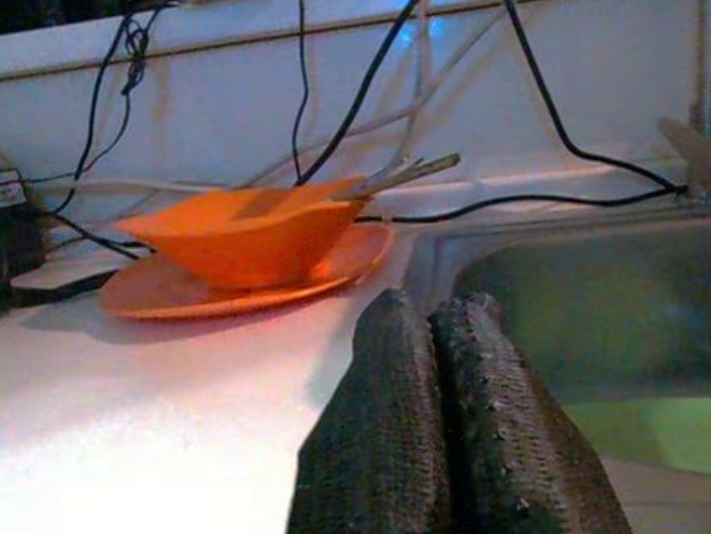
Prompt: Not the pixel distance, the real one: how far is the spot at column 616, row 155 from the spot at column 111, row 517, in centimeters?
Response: Around 53.0cm.

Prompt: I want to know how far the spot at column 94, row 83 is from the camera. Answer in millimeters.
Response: Around 627mm.

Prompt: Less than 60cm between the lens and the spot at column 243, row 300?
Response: Yes.

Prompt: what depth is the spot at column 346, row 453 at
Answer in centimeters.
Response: Around 6.2cm.

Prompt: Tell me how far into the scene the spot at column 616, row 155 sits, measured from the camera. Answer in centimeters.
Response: Around 56.6cm.

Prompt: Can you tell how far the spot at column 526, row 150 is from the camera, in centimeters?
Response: Around 57.6cm.

